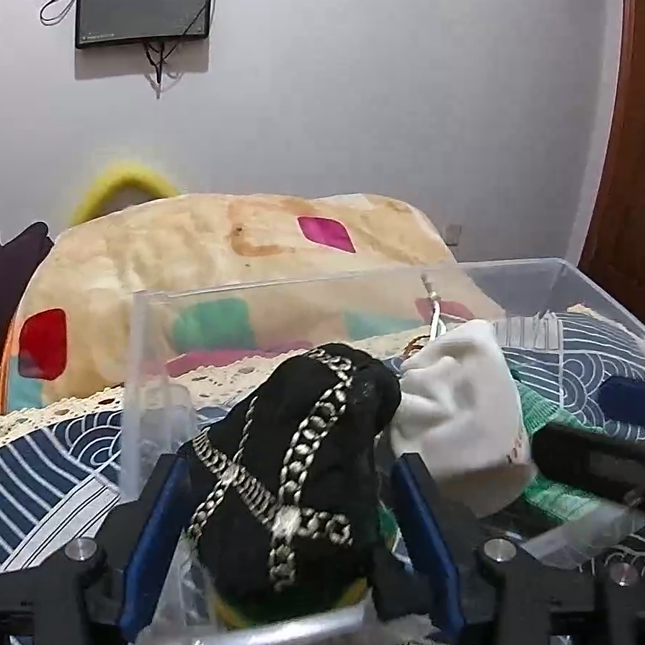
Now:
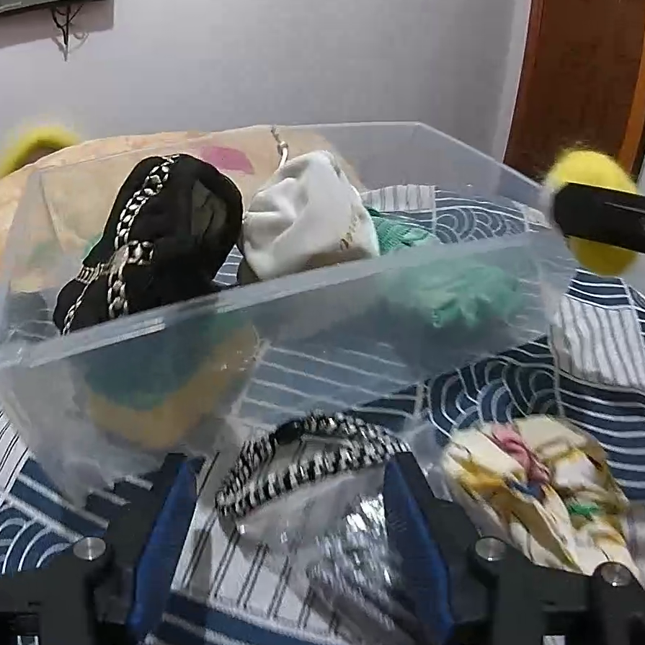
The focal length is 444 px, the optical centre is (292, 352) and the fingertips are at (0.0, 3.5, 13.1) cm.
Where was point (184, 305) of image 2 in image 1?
[356, 609]
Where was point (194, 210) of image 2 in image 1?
[376, 476]
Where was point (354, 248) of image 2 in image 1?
[517, 465]
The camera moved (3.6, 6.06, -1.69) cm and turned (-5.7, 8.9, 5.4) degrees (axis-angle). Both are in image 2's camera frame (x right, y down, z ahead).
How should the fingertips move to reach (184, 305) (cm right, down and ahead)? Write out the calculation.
In image 1: (356, 609)
Lens distortion: too large to triangulate
Depth ≈ 11.3 cm
Right of the camera = (x - centre x) × depth / focal length = (184 - 292) × 11.3 / 444 = -2.7 cm
Down from the camera = (y - centre y) × depth / focal length = (305 - 352) × 11.3 / 444 = -1.2 cm
From the fingertips = (right, down, depth) - fingertips = (-2.7, -1.2, 11.3) - (0.0, 3.5, 13.1) = (-2.7, -4.7, -1.8) cm
Between the fingers? no
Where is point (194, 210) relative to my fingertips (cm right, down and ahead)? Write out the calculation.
In image 1: (376, 476)
Lens distortion: small
Without the rotation = (376, 476) rotated by (5.7, -8.9, -5.4) degrees = (314, 423)
Disparity in y = 423 - 210 = 213 px
Pixels from centre = 423 - 352 = 71 px
Depth = (focal length × move down - pixels from centre × move ahead) / disparity = (444 × 6.06 - 71 × (-1.69)) / 213 = (2690.64 - (-119.99)) / 213 = 2810.63 / 213 = 13.2 cm
Right of the camera ≈ -3.1 cm
Down from the camera ≈ -4.5 cm
From the fingertips = (right, down, depth) - fingertips = (-3.1, -4.5, 13.2) - (0.0, 3.5, 13.1) = (-3.1, -8.0, 0.1) cm
Between the fingers? no
